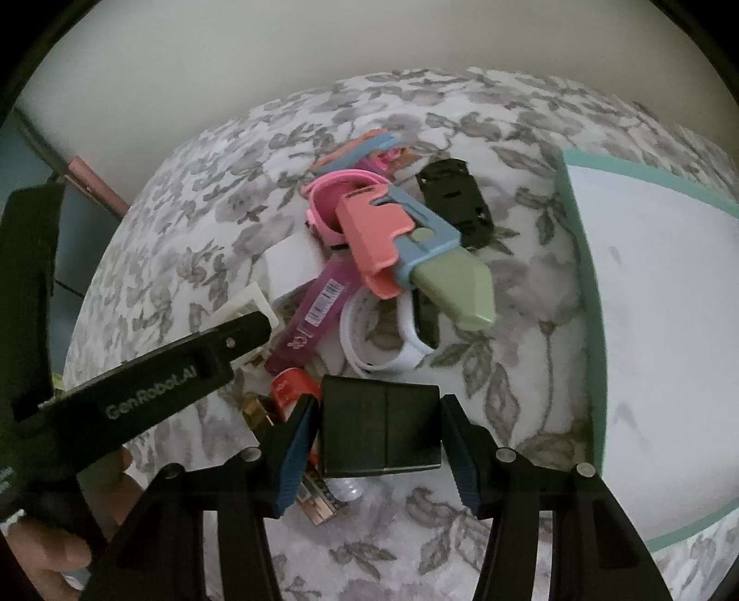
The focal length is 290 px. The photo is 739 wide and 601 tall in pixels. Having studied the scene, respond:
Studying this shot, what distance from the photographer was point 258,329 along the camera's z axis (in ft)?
0.483

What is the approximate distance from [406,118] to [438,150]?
76 mm

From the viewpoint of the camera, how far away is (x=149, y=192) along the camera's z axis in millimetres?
461

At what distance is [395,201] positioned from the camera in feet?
0.465

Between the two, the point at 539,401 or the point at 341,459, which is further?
the point at 539,401

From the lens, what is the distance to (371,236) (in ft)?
0.407

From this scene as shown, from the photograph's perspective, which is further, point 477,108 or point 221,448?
point 477,108

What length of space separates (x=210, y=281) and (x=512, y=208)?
0.256 metres

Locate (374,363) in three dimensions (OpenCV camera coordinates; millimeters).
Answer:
(0, 21, 157)

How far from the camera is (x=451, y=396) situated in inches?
4.41

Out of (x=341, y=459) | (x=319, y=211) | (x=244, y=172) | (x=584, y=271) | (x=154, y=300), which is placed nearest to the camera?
(x=341, y=459)

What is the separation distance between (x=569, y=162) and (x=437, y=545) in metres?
0.246

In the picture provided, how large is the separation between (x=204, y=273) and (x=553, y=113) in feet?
1.273

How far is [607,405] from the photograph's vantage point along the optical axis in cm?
8.5

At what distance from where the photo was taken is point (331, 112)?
286 mm

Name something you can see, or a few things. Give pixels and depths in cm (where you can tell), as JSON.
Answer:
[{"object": "black power adapter", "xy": [379, 426], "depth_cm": 10.5}, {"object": "purple tube", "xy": [319, 315], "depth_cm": 15.0}, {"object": "white band", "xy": [384, 342]}, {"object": "black clip", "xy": [455, 204], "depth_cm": 14.8}]

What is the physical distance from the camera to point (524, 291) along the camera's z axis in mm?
144

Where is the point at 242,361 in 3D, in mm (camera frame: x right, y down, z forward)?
(-85, 23, 169)
